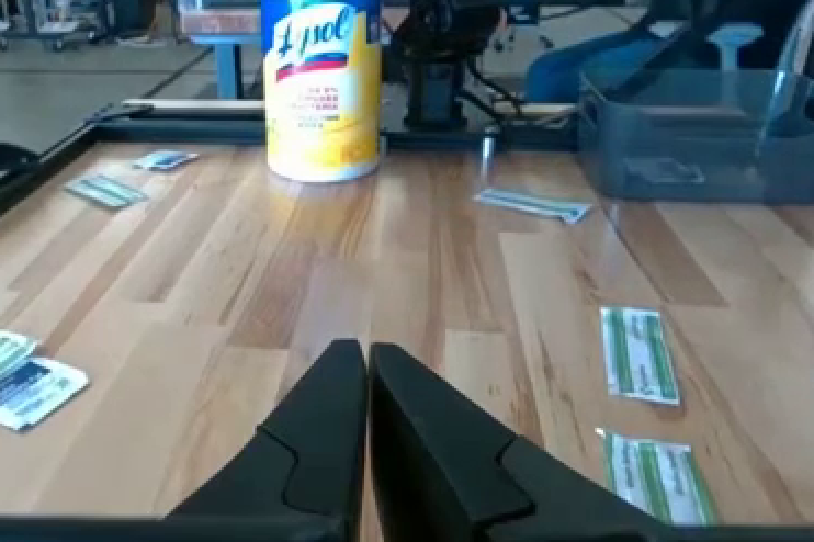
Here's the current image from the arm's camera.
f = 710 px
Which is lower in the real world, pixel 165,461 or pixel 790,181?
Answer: Pixel 165,461.
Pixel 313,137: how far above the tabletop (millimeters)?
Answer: 43mm.
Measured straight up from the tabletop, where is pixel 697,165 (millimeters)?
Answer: 34mm.
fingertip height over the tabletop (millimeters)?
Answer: 166mm.
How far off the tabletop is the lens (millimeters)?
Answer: 233mm.
